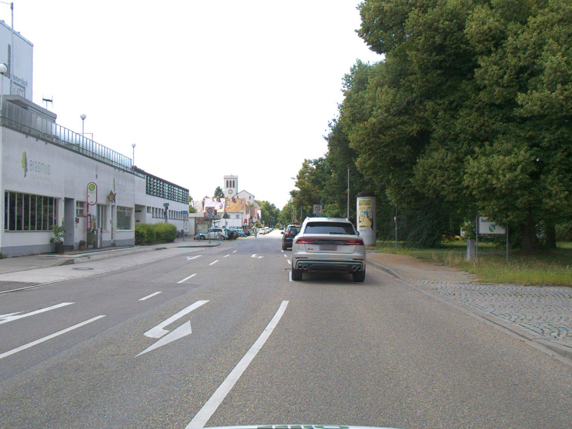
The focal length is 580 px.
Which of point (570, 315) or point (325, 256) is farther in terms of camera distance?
point (325, 256)

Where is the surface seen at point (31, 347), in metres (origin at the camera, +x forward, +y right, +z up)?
(7.10, -3.16, -1.57)

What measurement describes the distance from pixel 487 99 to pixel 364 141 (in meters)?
5.22

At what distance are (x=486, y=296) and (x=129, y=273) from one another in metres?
11.6

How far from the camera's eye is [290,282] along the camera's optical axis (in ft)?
48.6

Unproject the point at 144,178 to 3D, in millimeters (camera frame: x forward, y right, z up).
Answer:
(66148, -16290, 3907)

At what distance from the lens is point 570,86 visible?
58.8 ft

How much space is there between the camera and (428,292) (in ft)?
43.5

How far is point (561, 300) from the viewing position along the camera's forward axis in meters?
11.9

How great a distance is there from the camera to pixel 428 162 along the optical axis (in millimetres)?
22162

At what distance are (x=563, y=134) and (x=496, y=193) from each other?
276 cm

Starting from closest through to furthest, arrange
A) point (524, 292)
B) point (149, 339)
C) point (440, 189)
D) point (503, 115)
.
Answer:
1. point (149, 339)
2. point (524, 292)
3. point (503, 115)
4. point (440, 189)

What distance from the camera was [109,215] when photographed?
36118 millimetres

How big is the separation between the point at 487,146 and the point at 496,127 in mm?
1205

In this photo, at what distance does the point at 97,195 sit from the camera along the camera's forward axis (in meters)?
33.6

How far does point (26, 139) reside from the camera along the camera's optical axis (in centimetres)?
2421

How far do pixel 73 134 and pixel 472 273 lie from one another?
21.7m

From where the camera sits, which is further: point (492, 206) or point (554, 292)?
point (492, 206)

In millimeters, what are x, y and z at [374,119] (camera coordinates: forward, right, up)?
(22416, 3407, 3501)

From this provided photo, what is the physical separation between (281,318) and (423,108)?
16100 millimetres

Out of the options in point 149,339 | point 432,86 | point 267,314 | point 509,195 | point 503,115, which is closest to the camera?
point 149,339

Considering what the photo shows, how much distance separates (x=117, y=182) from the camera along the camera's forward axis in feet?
124
